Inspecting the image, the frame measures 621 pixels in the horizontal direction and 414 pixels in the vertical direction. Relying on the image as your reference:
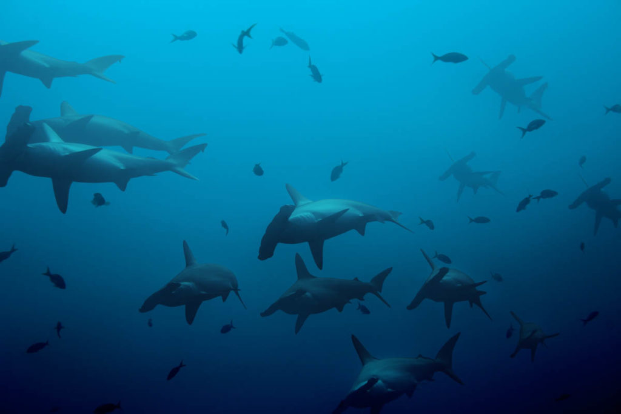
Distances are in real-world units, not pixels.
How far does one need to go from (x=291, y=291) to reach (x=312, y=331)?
567 inches

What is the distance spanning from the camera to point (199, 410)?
1510cm

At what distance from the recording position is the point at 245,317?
1945cm

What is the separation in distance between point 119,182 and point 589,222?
97.6 ft

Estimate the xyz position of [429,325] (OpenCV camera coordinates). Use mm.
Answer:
(6941, 6924, 20188)

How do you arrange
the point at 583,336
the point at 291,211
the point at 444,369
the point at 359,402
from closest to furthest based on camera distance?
the point at 291,211, the point at 359,402, the point at 444,369, the point at 583,336

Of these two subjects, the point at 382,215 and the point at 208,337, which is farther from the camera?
the point at 208,337

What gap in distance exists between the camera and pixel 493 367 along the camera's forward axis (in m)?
17.9

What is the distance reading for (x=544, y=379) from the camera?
17516 millimetres

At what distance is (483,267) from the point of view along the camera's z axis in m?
22.0

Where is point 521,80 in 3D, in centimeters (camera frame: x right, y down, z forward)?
(698, -416, 1138)

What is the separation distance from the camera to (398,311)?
20.3 meters

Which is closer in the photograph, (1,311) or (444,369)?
(444,369)

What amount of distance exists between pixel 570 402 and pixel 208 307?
18.9 metres

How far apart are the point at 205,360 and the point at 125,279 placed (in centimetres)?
818

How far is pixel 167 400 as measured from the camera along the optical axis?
1520cm

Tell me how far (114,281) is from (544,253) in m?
26.5

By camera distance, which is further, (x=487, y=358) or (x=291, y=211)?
(x=487, y=358)

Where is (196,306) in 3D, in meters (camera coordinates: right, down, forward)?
(-1.79, 1.55, 5.39)

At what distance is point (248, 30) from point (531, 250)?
22.2 meters

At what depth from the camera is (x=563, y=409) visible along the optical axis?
49.9 feet

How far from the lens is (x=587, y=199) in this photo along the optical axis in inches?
457

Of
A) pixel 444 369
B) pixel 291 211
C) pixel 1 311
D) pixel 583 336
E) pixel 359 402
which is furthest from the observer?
pixel 583 336
